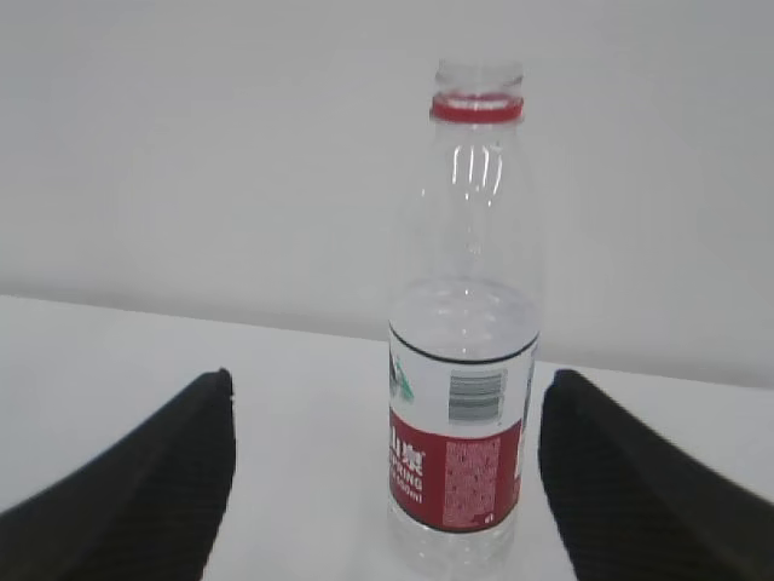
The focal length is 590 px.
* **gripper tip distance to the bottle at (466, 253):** 104 mm
